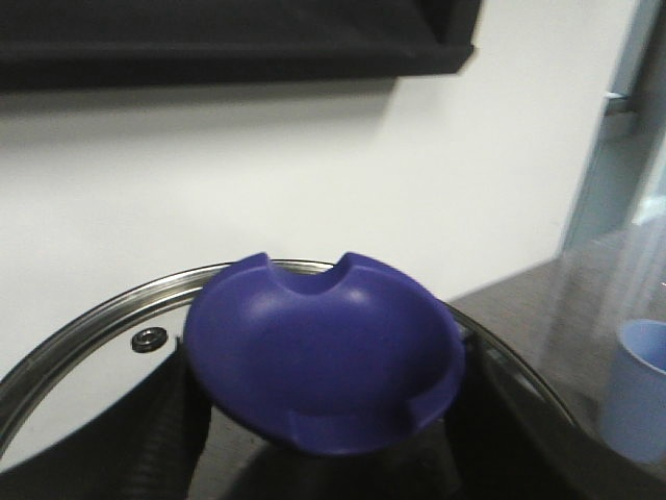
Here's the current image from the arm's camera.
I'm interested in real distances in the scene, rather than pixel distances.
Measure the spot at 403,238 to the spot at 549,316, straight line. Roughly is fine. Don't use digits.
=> twenty-three centimetres
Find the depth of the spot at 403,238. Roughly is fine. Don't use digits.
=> fifty-five centimetres
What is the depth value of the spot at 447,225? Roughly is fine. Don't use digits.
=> fifty-nine centimetres
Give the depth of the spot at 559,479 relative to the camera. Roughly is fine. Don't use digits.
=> seven centimetres
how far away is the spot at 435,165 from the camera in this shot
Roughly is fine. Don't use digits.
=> fifty-four centimetres
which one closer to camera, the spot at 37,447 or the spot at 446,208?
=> the spot at 37,447
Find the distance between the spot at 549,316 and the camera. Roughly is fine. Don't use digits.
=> sixty-three centimetres
